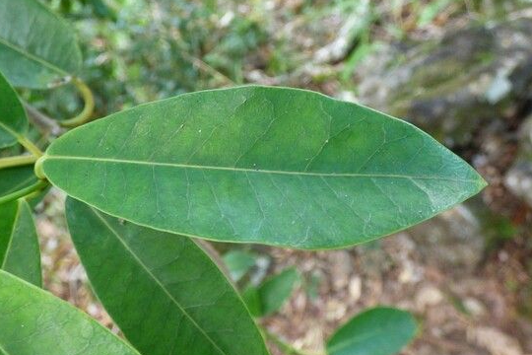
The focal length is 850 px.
* **the leaf at (x=261, y=167) measured length:** 113 millimeters
* **gripper opening for the leaf at (x=261, y=167):** 40 millimeters
* **camera depth of the leaf at (x=261, y=167):** 223 millimeters
